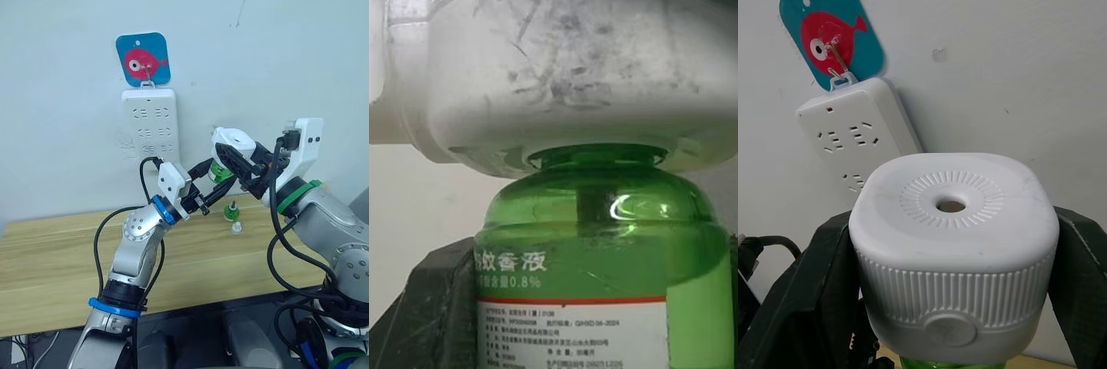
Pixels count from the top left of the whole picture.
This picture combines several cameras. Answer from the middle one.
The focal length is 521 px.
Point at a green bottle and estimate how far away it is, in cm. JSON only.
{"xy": [602, 291], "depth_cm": 7.0}
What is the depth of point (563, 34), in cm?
6.2
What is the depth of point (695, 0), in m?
0.062
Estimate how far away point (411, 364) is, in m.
0.063
